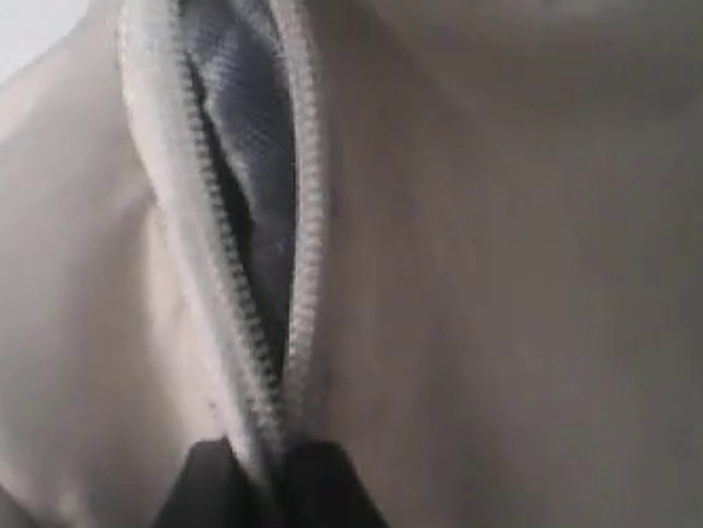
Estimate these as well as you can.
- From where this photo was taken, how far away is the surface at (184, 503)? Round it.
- Roughly 10 centimeters.
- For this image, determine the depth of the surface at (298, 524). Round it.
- 10 centimeters, roughly.
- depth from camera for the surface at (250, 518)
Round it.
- Roughly 10 centimeters.
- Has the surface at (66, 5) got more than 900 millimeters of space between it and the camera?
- no
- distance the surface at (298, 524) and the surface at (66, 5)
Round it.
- My estimate is 36 centimeters.
